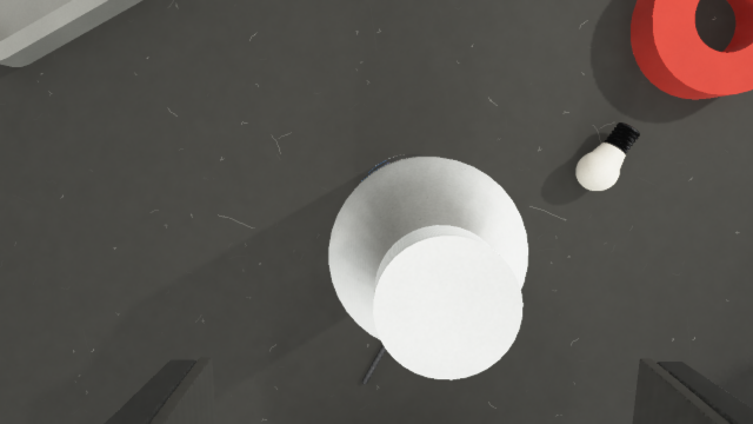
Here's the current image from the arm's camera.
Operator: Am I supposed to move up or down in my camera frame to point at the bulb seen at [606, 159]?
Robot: up
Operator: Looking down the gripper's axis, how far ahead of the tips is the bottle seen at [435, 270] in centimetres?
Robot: 0.8 cm
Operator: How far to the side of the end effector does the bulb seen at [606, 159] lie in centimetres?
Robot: 9.9 cm to the right
